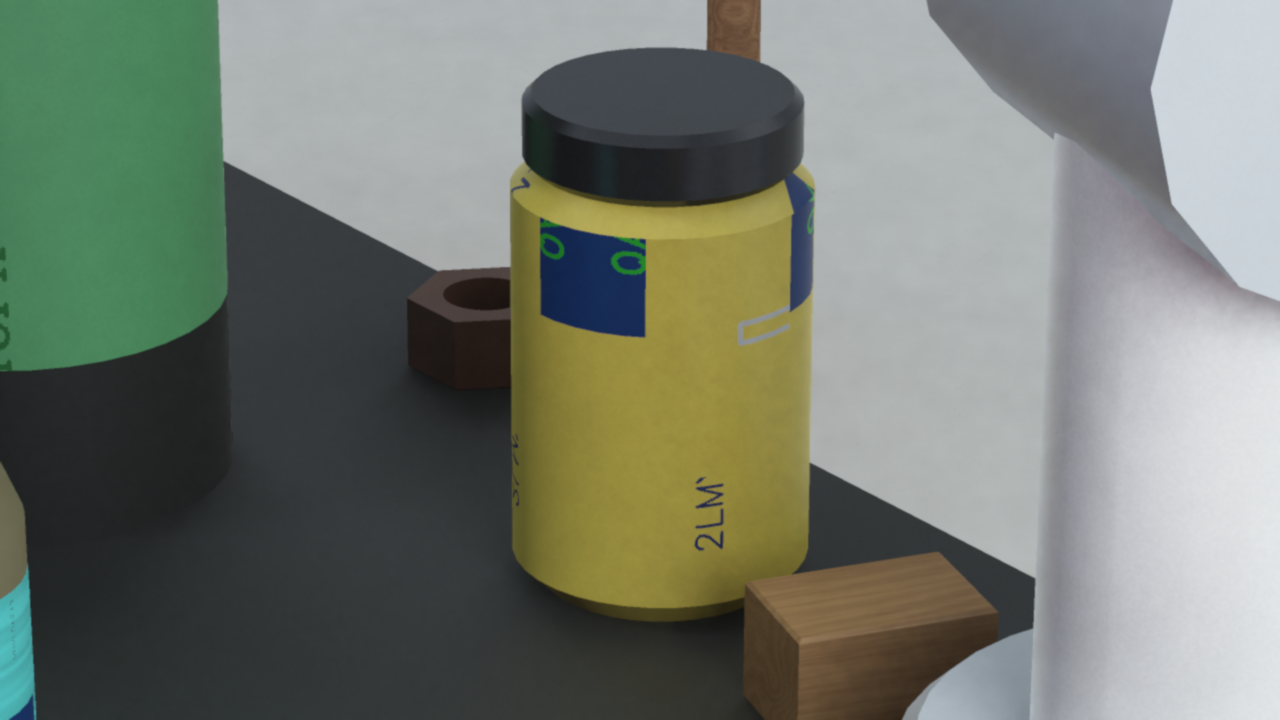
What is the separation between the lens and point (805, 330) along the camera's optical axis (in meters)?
0.92

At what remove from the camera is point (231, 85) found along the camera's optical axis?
3.44 meters

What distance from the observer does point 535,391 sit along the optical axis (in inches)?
36.12

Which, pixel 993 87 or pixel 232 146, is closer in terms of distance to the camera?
pixel 993 87

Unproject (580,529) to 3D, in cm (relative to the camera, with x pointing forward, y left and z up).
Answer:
(92.0, 1.2, -3.4)

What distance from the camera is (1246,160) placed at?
705mm

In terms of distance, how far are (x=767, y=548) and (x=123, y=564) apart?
0.14 meters

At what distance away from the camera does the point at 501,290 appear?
1.06 m

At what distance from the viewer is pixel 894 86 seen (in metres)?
3.44

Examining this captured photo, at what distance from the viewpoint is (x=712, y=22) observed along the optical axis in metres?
2.56

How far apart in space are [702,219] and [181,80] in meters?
0.12

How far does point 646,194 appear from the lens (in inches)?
35.01

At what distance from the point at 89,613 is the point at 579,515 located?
0.10 meters

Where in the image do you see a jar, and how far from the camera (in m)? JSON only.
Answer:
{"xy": [661, 331], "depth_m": 0.898}

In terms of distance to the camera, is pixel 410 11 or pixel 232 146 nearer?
pixel 232 146

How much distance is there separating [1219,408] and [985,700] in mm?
98

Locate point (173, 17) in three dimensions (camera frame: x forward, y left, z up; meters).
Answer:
(0.938, 0.096, 0.071)

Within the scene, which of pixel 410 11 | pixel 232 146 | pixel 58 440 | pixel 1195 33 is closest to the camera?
pixel 1195 33
